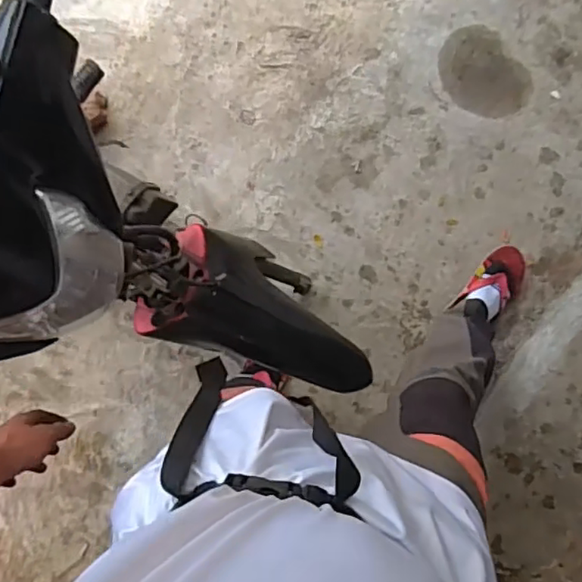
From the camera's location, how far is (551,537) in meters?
1.170

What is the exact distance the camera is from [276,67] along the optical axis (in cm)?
137.4

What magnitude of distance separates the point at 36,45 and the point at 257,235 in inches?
32.21

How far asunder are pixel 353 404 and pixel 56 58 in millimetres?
968

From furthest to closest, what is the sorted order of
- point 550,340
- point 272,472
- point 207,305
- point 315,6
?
point 315,6
point 550,340
point 207,305
point 272,472

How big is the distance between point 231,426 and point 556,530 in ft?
3.061

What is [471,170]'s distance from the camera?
1.313 metres

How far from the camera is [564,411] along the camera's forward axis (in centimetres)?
116.5

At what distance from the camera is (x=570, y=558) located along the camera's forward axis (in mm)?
1174

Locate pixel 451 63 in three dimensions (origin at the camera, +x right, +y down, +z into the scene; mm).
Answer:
(356, -497, 1319)

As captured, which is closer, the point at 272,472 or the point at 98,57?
the point at 272,472

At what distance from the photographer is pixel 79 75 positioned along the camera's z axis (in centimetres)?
129.7

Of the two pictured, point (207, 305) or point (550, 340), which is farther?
point (550, 340)

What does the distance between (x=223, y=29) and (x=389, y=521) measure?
122.5 centimetres

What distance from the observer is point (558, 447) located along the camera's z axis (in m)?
1.168

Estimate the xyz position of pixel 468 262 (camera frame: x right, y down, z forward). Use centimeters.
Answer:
(39.6, -6.2, 131.4)

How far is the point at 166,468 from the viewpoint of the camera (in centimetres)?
48.5

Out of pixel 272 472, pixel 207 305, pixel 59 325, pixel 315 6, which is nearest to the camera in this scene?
pixel 272 472

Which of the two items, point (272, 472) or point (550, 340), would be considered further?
point (550, 340)

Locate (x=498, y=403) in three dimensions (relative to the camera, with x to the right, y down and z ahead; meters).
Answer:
(0.451, 0.246, 1.264)

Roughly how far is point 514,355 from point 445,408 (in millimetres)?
598

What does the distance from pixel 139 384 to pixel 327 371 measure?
0.565 m

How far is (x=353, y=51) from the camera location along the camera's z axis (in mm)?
1350
